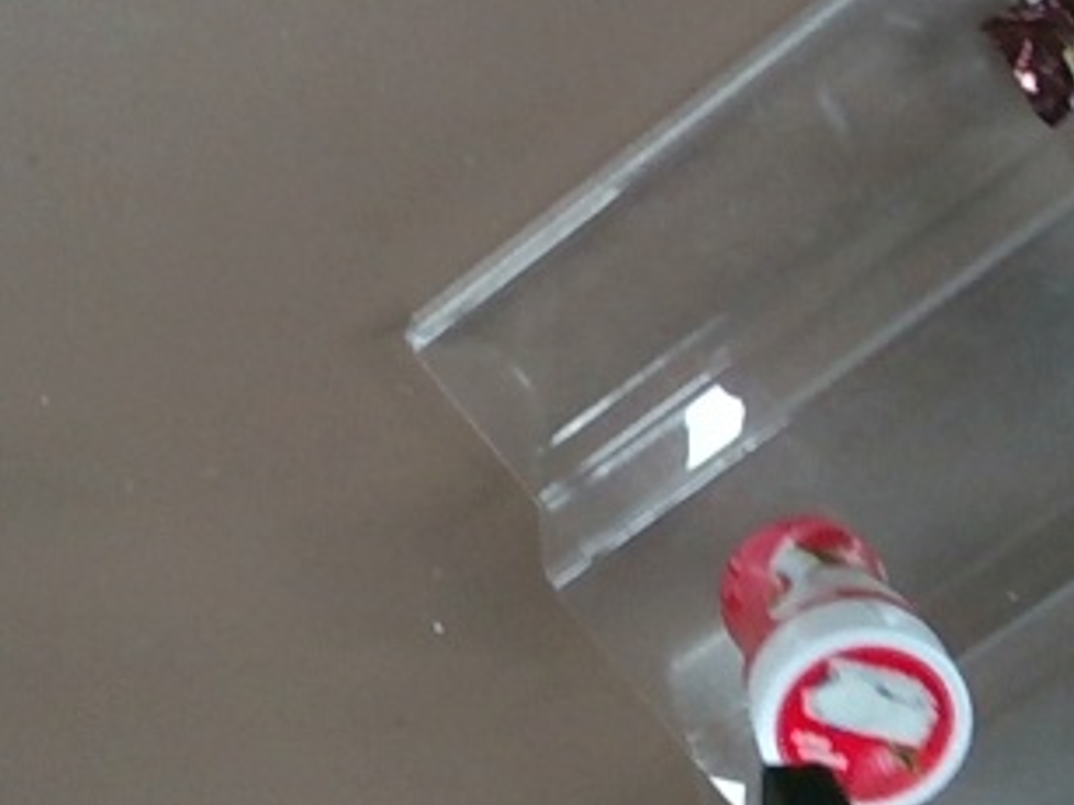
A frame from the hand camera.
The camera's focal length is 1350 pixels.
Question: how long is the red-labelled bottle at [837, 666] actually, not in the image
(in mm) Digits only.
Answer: 90

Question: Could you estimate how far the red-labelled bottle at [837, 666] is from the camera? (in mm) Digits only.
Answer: 339

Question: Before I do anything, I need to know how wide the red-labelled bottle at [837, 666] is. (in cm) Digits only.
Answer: 5.1

